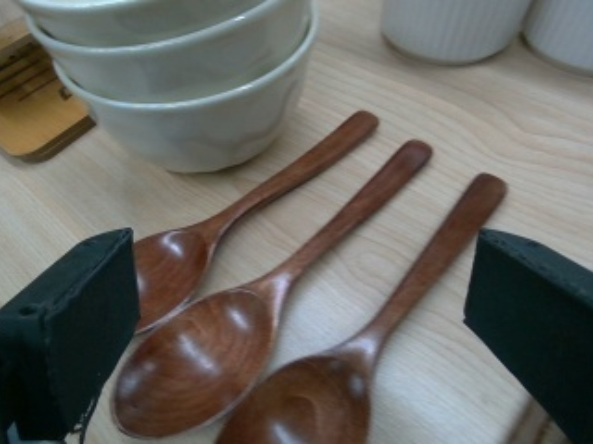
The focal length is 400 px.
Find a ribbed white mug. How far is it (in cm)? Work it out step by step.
Position in the image: (445, 32)
Endpoints: (382, 32), (517, 32)
Apparent size = 517 - 382 = 135 px
Real size: about 7.9 cm
Depth = focal length * real size / apparent size = 400 * 7.9 / 135 = 23.4 cm
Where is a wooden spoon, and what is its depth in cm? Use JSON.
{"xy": [189, 374], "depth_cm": 14.3}
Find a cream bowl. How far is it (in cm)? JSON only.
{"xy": [86, 23], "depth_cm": 12.9}
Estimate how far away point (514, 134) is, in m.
0.214
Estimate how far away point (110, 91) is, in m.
0.149
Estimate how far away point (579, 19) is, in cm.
21.8
